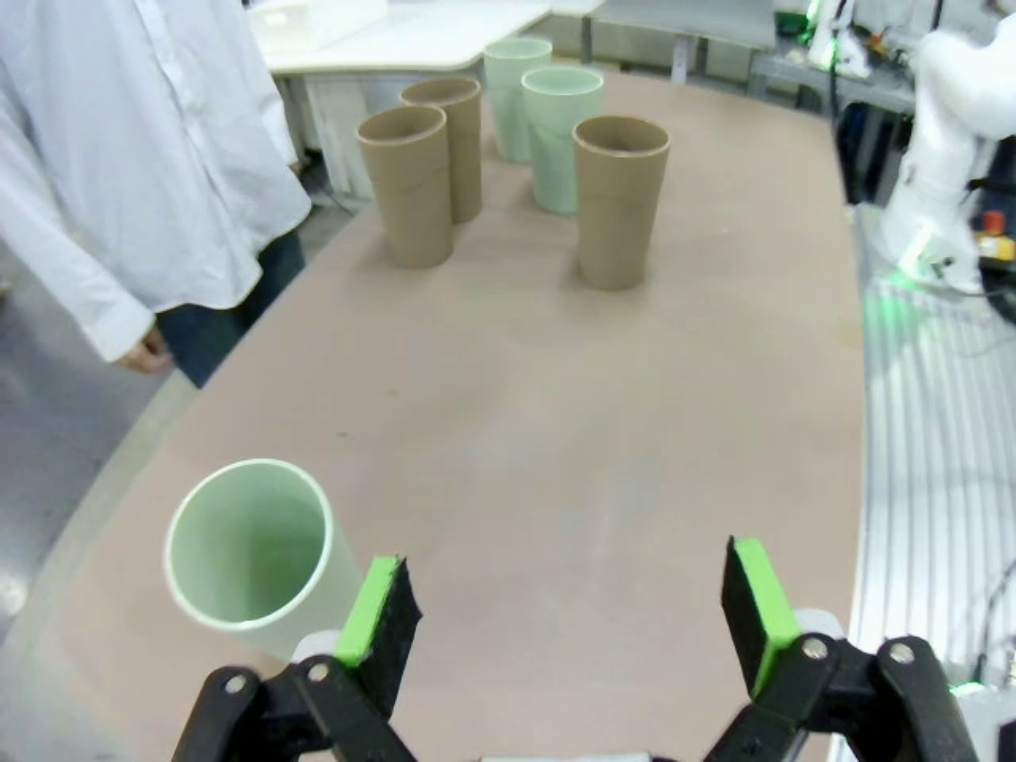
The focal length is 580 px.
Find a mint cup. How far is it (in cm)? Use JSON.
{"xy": [562, 96], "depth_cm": 53.2}
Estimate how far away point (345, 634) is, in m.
0.10
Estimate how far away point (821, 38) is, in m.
1.51
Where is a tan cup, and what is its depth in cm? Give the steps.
Location: (611, 205)
Edge pixels: (578, 203), (656, 203)
Size in pixels = 656 - 578 = 78 px
Real size: about 7.0 cm
Distance = focal length * real size / size in pixels = 580 * 7.0 / 78 = 52.1 cm
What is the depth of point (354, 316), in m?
0.56
